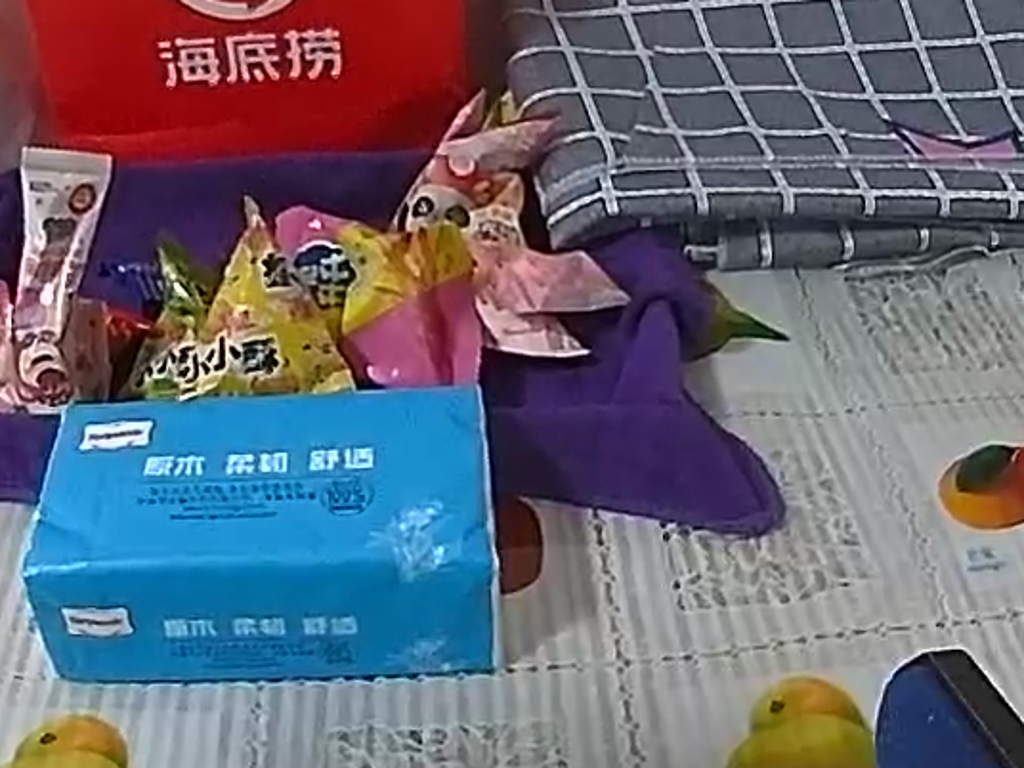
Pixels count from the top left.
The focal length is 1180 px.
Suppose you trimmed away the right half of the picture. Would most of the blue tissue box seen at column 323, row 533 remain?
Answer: yes
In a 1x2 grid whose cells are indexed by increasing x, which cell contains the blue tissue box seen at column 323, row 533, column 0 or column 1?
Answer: column 0
